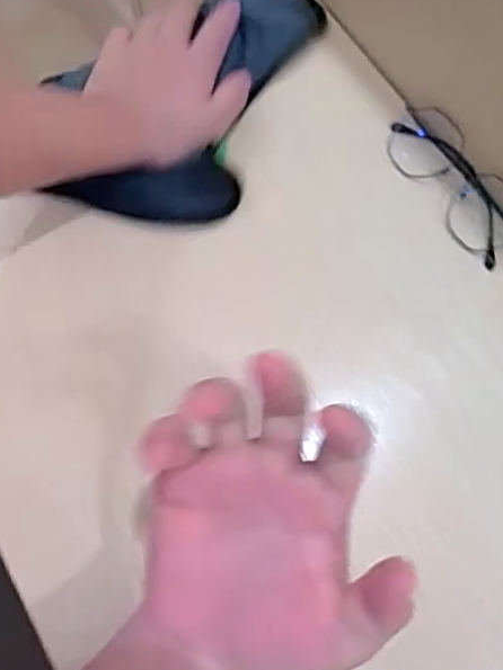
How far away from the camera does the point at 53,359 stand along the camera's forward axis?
0.424m

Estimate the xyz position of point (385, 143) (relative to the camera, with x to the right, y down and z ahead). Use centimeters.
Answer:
(10.1, -14.5, 47.3)

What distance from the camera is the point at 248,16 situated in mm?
492

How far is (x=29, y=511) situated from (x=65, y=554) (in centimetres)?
3.5

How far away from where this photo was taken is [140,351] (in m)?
0.430

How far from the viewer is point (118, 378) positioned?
42.4 cm

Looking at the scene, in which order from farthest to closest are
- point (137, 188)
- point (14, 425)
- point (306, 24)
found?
point (306, 24), point (137, 188), point (14, 425)

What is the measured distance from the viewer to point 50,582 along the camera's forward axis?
0.373m

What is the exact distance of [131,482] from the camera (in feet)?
1.326

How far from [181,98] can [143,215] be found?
85 millimetres

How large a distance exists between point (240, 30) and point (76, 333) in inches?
10.50

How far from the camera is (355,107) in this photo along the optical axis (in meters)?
0.477

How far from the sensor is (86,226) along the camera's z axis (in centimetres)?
44.7

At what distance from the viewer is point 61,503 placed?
39.5 cm

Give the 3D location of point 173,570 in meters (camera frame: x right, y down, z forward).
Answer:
(-0.036, 0.108, 0.291)

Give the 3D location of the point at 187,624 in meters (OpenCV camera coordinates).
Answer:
(-0.028, 0.129, 0.283)

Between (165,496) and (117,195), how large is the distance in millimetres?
238

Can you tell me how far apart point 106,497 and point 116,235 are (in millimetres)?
180

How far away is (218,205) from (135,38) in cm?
14.7

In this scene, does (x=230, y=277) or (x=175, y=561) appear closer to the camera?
(x=175, y=561)

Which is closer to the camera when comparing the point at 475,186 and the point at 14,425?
the point at 14,425

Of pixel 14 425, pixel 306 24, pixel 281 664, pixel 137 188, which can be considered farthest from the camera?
pixel 306 24

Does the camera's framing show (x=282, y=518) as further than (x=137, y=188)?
No
